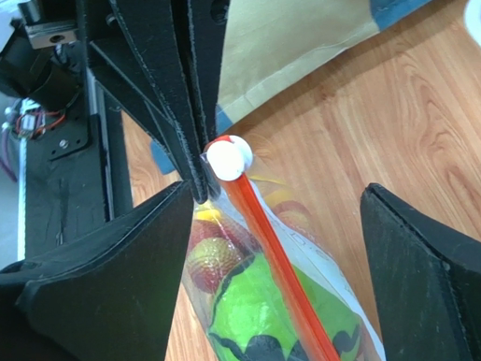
Euclidean distance, fingertips → the red-orange zip strip at <275, 266>? In centimeters, please. Reply in plain English.

Distance from the claw tips to the red-orange zip strip at <275, 266> is estimated at 4.1 cm.

